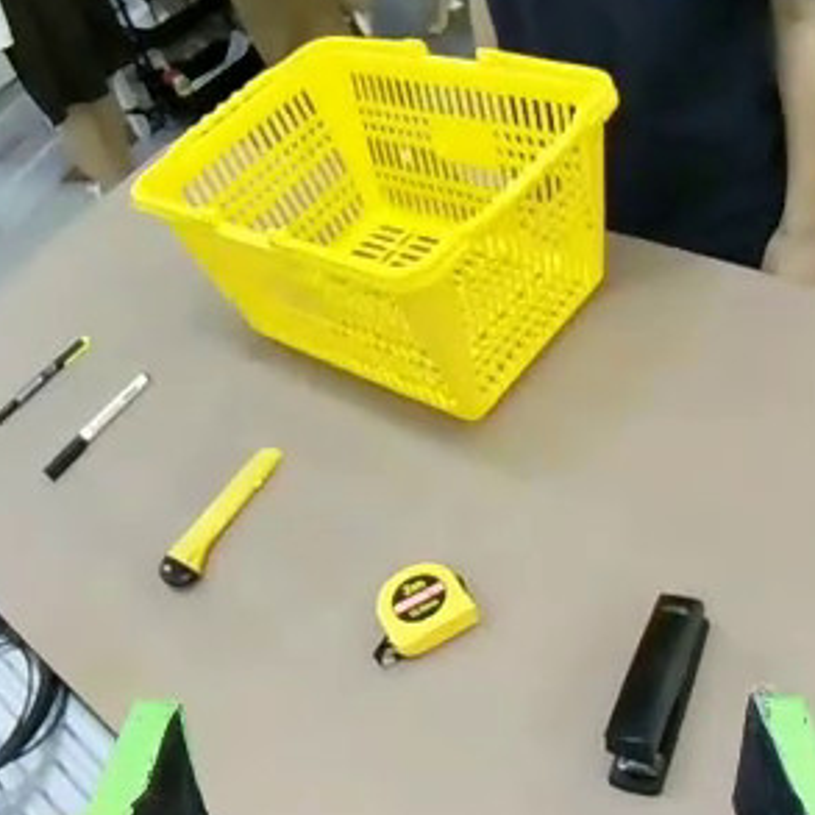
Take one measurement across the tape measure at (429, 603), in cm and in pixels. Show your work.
Physical size ≈ 6.1 cm
Edges: (381, 628), (463, 587)
Size in the image = √((463 − 381)² + (628 − 587)²) = 92 px
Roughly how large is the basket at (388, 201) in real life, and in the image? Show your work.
Physical size ≈ 39.4 cm
Edges: (142, 174), (602, 257)
Size in the image = √((602 − 142)² + (257 − 174)²) = 467 px
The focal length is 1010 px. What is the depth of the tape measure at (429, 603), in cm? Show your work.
Distance from the camera = focal length × physical size / size in the image = 1010 × 6.1 / 92 = 67.0 cm
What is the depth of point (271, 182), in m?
0.913
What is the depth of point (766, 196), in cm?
100.5
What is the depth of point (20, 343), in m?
1.063
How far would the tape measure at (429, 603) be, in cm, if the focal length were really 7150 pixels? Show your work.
Distance from the camera = focal length × physical size / size in the image = 7150 × 6.1 / 92 = 474.1 cm
